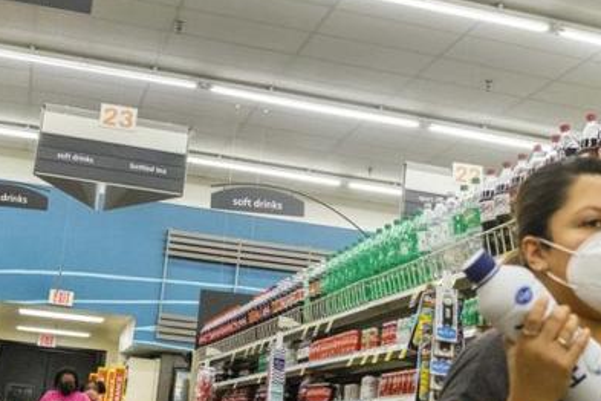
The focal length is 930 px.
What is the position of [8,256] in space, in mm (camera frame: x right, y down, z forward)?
(-4790, 919, 15415)

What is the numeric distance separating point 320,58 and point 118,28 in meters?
2.37

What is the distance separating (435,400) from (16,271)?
507 inches

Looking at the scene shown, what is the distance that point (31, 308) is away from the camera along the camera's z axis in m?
15.7

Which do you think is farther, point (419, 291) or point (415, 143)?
point (415, 143)

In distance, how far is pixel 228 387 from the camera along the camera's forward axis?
28.5 feet

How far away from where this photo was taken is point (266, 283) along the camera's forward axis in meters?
16.6

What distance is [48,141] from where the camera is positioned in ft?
31.5

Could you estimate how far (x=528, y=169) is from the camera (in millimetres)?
3658

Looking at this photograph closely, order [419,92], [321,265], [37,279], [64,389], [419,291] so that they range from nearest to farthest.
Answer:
[419,291] < [321,265] < [64,389] < [419,92] < [37,279]

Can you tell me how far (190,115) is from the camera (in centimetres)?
1359

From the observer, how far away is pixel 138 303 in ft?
52.0

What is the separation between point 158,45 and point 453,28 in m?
3.60

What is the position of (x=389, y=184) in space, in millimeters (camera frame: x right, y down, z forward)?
(1539, -277, 16074)

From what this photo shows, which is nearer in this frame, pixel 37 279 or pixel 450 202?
pixel 450 202

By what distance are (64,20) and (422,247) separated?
24.5 ft

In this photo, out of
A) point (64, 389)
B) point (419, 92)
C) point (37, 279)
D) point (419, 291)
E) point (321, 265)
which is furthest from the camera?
point (37, 279)

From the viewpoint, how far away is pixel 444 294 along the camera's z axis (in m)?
3.72

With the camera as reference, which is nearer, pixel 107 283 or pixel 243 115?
pixel 243 115

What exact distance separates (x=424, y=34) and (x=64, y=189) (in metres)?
4.24

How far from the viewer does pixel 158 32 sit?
428 inches

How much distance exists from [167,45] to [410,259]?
722cm

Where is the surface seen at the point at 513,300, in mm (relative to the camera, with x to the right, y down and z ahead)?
(279, 131, 1208)
